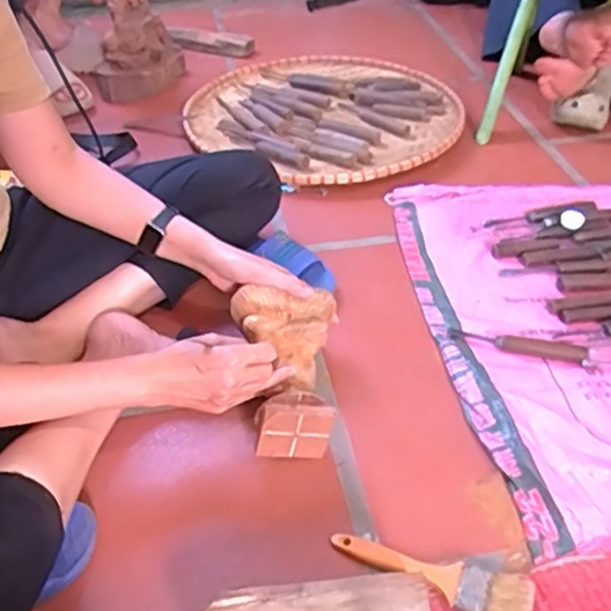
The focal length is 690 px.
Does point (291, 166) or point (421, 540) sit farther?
point (291, 166)

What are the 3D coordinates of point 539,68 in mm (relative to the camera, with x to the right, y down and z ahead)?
(405, -409, 1195)

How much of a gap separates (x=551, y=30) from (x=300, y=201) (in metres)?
0.576

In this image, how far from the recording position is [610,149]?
119.8 centimetres

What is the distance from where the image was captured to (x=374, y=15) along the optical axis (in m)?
1.684

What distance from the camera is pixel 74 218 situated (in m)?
0.832

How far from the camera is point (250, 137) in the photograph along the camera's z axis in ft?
3.887

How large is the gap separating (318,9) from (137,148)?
2.412 feet

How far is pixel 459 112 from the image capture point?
1.205 meters

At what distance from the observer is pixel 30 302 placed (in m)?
0.782

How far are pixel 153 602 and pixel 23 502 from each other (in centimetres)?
14.3

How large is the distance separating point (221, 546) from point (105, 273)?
37.2cm

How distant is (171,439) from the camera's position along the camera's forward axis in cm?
73.9

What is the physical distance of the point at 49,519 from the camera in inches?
22.70

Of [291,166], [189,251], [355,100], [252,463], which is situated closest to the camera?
[252,463]

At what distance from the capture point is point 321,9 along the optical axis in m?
1.659

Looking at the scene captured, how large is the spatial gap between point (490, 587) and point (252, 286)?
0.386 metres

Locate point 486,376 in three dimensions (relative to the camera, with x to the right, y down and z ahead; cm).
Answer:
(20.7, 8.2, 78.6)

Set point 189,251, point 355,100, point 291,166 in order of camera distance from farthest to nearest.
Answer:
point 355,100 → point 291,166 → point 189,251

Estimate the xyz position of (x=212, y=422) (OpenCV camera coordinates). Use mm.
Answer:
(-103, 130, 757)

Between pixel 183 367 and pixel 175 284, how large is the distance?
0.785ft

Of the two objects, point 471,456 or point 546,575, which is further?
point 471,456

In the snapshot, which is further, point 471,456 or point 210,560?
point 471,456
